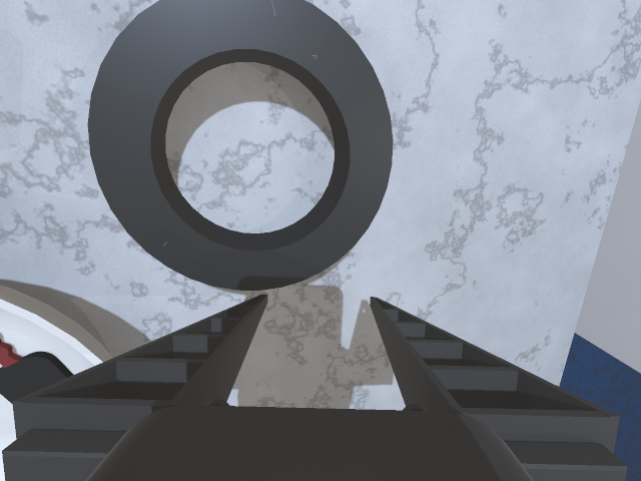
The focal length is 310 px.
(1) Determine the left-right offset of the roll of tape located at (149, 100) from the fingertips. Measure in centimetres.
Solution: To line the gripper up with the roll of tape located at (149, 100), it needs to move 5.8 centimetres to the left.
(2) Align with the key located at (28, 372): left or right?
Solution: With the gripper as reference, the key located at (28, 372) sits to the left.
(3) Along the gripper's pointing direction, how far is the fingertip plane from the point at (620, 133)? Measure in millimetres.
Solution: Along the tool axis, the point at (620, 133) sits beyond the tool tip by 39 millimetres.
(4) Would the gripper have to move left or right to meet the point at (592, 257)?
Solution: Relative to the end effector, the point at (592, 257) falls on the right.
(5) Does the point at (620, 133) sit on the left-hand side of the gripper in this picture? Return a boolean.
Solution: false
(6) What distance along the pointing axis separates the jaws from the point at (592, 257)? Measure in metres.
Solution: Depth-wise, along the approach, the point at (592, 257) lies in front of the fingers by 0.059 metres.
